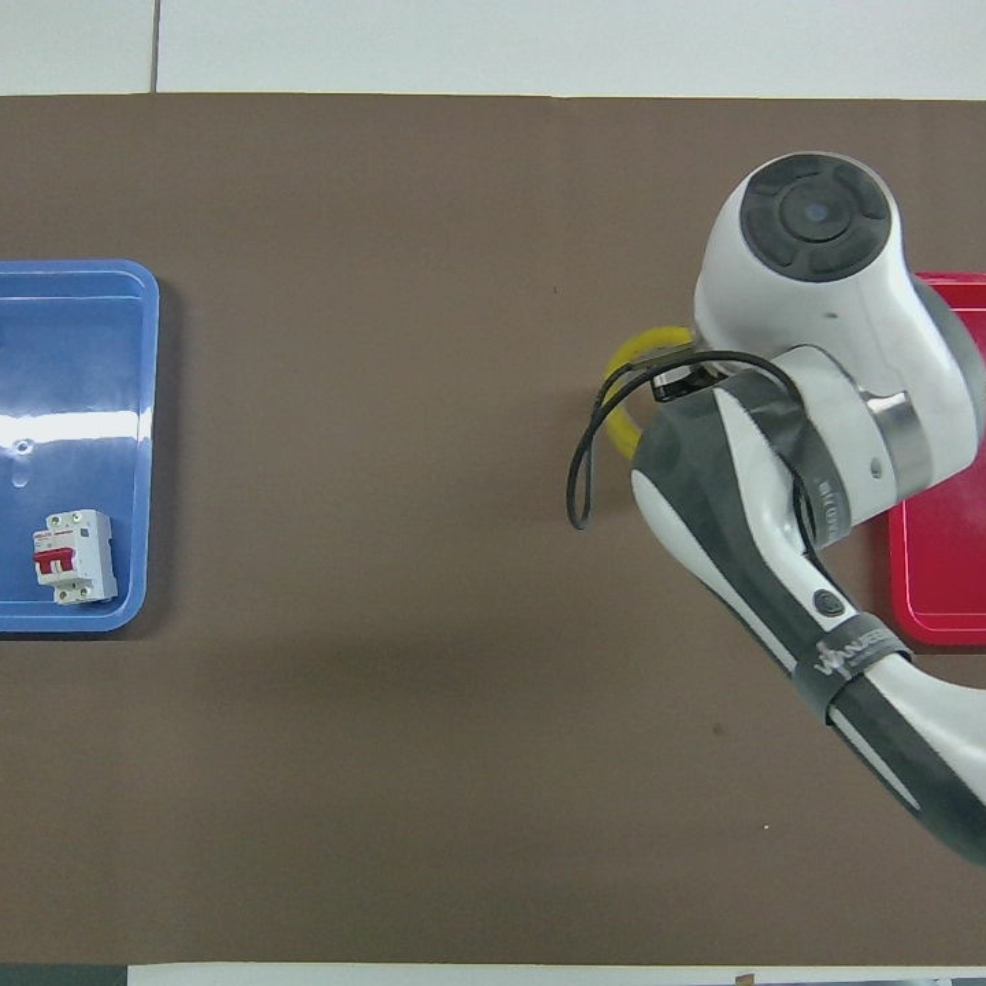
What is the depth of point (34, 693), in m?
0.837
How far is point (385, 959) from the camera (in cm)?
81.3
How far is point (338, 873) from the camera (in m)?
0.818
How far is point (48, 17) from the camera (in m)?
0.918
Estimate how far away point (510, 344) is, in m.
0.876
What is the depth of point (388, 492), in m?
0.854
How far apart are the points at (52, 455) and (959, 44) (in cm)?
94.1
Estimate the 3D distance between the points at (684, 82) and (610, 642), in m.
0.541
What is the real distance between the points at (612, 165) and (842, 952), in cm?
74.0
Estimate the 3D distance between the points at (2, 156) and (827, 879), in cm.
100.8
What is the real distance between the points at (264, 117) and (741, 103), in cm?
45.5
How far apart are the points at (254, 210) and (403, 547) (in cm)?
35.0
